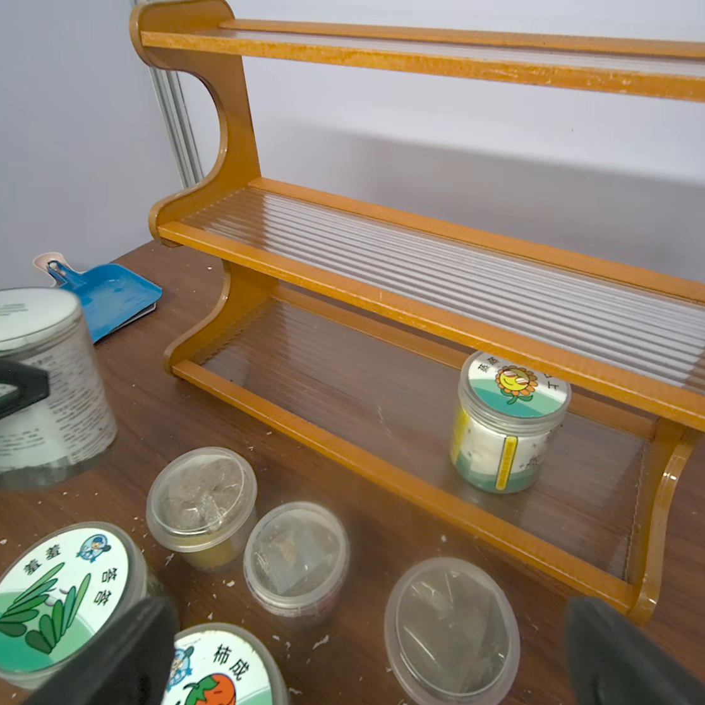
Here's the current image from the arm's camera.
depth reading for the white-lidded jar (cm) ... 28.0
sideways move to the white-lidded jar (cm; positive means right) ... -18.9
tool tip to the sunflower lid along axis (cm) ... 20.9
lateral gap to the sunflower lid (cm; use signs: + is right) ... +11.6
